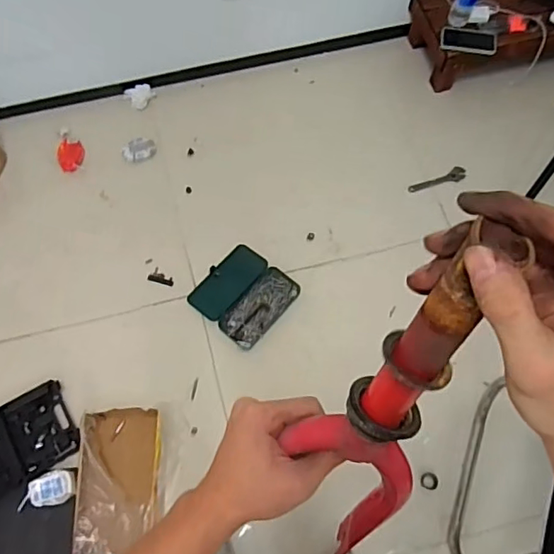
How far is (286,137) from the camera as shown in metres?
1.938

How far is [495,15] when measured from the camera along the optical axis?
1.773m

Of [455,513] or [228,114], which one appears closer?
[455,513]

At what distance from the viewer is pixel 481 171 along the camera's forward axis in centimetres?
196.1

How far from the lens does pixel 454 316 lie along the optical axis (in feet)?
0.915

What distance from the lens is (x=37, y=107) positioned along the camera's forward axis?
5.901ft

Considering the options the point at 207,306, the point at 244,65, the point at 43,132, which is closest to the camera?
the point at 207,306

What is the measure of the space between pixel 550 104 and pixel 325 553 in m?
1.559

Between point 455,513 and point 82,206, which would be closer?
point 455,513

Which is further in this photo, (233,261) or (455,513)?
(233,261)

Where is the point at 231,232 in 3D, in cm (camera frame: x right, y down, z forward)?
(-14.5, -13.6, 168.4)

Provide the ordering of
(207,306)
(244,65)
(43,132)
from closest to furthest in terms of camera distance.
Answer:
(207,306) < (43,132) < (244,65)

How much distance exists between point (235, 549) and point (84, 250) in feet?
3.156

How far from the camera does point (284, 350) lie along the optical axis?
60.29 inches

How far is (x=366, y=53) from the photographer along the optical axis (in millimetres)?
1978

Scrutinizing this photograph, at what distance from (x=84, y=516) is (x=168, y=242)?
2.620 ft

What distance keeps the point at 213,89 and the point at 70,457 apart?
4.132 ft

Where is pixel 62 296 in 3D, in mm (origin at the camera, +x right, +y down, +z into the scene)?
(-636, 59, 1587)

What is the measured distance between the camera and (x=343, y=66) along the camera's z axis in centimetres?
197.3

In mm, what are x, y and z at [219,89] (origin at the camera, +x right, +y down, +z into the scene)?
(-201, -640, 1894)

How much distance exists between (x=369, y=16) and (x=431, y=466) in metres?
1.579

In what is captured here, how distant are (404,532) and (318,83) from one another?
145.7cm

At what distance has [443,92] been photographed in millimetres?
1913
